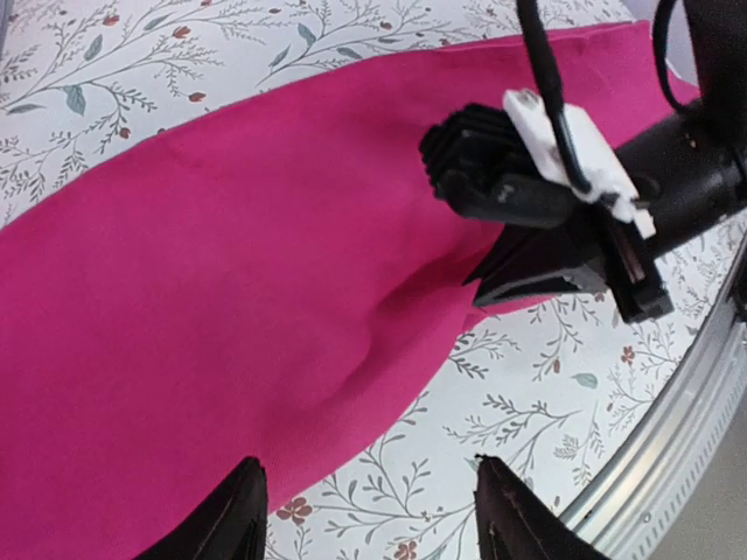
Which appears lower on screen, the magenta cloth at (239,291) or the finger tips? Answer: the finger tips
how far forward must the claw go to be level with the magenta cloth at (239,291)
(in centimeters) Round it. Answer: 12 centimeters
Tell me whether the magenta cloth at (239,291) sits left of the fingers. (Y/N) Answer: Y
